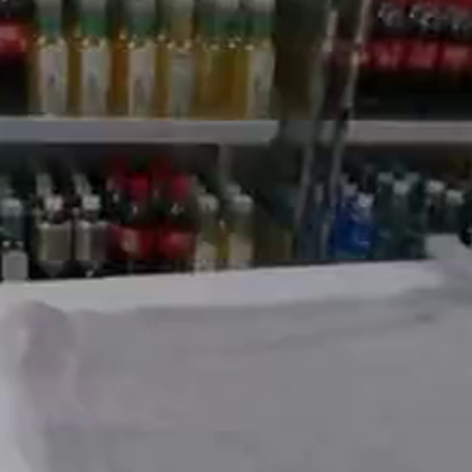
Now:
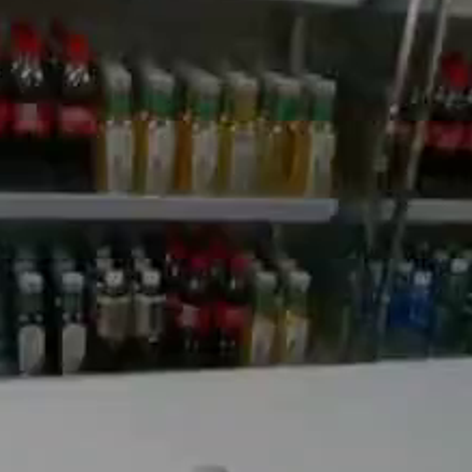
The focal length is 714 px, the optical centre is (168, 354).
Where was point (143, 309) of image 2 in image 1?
[84, 235]
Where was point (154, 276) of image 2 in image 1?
[94, 202]
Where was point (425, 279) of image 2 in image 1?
[367, 201]
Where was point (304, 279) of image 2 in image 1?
[247, 203]
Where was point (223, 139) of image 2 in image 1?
[160, 57]
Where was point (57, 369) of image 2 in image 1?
out of view
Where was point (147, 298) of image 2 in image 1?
[88, 224]
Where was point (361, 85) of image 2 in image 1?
[300, 1]
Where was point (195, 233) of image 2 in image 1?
[138, 158]
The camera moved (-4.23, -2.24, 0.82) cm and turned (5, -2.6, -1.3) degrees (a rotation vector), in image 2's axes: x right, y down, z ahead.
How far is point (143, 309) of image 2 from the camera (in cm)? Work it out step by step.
Match in image 1: (84, 235)
Lens distortion: small
With the camera's turn undone = (84, 235) rotated by (-5, 2.6, 1.3) degrees = (119, 297)
Disparity in x = 119 - 143 = -24 px
Pixels from centre = 119 - 168 = -49 px
Depth = (focal length · move right - pixels from centre · move ahead) / disparity = (714 · (-4.23) - (-49) · 0.82) / (-24) = (-3020.22 - (-40.18)) / (-24) = -2980.04 / (-24) = 124.2 cm
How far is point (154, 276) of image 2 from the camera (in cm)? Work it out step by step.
Match in image 1: (94, 202)
Lens distortion: small
With the camera's turn undone = (94, 202) rotated by (-5, 2.6, 1.3) degrees = (130, 265)
Disparity in x = 130 - 154 = -24 px
Pixels from centre = 130 - 168 = -38 px
Depth = (focal length · move right - pixels from centre · move ahead) / disparity = (714 · (-4.23) - (-38) · 0.82) / (-24) = (-3020.22 - (-31.16)) / (-24) = -2989.06 / (-24) = 124.5 cm
